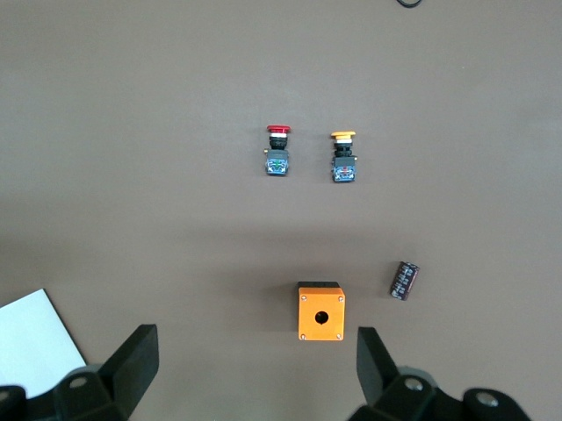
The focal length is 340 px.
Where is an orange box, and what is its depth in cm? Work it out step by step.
Location: (320, 298)
Endpoints: (321, 282), (321, 339)
Size in the image = 339 - 282 = 57 px
Physical size ≈ 9.1 cm
Depth = focal length × physical size / size in the image = 340 × 9.1 / 57 = 54.3 cm
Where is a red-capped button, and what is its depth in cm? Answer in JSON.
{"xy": [276, 129], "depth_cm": 53.6}
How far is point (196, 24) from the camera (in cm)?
54.1
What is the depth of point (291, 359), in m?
0.62
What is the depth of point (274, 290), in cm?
60.1
